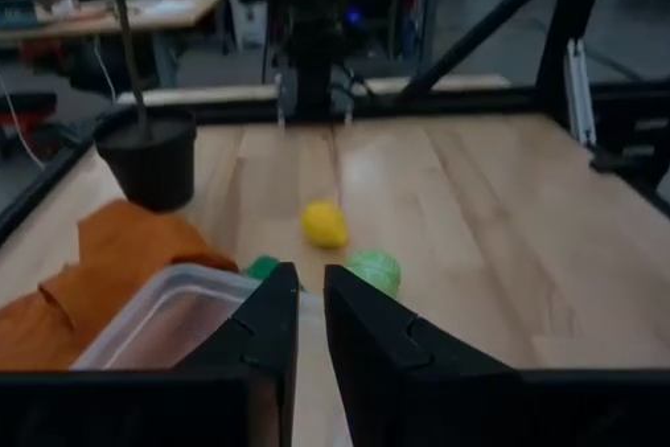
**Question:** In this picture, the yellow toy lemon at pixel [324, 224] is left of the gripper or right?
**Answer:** Right.

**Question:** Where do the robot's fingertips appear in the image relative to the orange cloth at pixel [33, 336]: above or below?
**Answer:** Above.

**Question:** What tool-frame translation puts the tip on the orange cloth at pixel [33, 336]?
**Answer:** Left by 21.1 centimetres, down by 16.3 centimetres and forward by 20.2 centimetres.

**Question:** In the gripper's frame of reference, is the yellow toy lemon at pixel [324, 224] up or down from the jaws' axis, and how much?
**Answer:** Down by 9.9 centimetres.

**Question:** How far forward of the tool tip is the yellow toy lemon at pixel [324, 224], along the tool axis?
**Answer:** 29.8 centimetres.

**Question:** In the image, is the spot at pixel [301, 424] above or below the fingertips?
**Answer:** Below.

